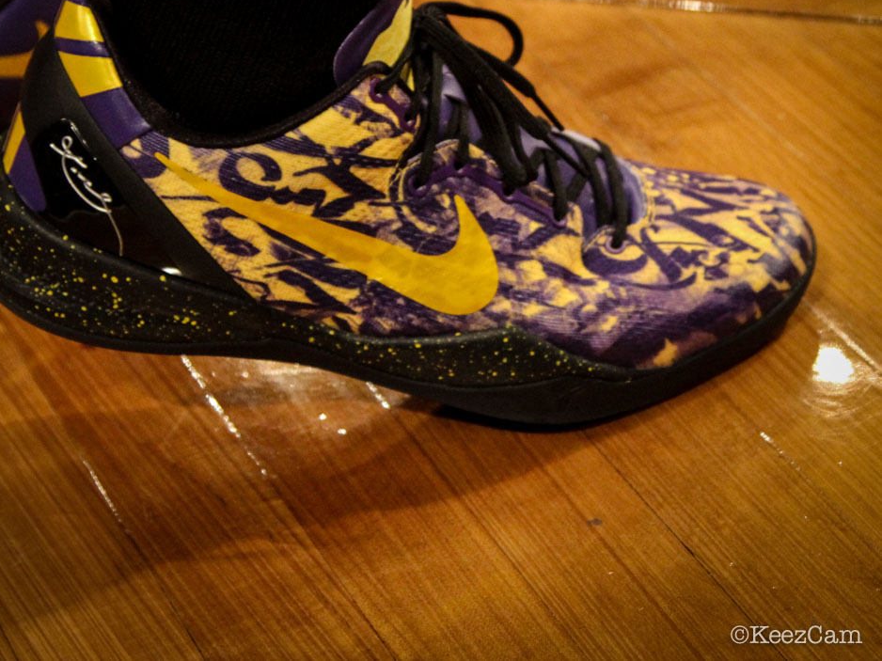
- Camera-to-black shoelace near column 498, row 115 range?
A) 288 mm
B) 517 mm
C) 929 mm
D) 1669 mm
- B)
- How much distance separates the camera from the yellow nike swoosh near column 381, row 258?
A) 270 mm
B) 497 mm
C) 80 mm
D) 147 mm
- B)
- Do you think the surface at column 851, row 85 or the purple and yellow sneaker near column 381, row 230 is closer to the camera?
A) the surface at column 851, row 85
B) the purple and yellow sneaker near column 381, row 230
- B)
- Give me the depth of the shoe heel counter near column 93, row 161.
A) 291 mm
B) 473 mm
- B)
- Camera distance of the black outsole near column 255, row 330?
A) 117 mm
B) 511 mm
C) 244 mm
D) 1069 mm
- B)
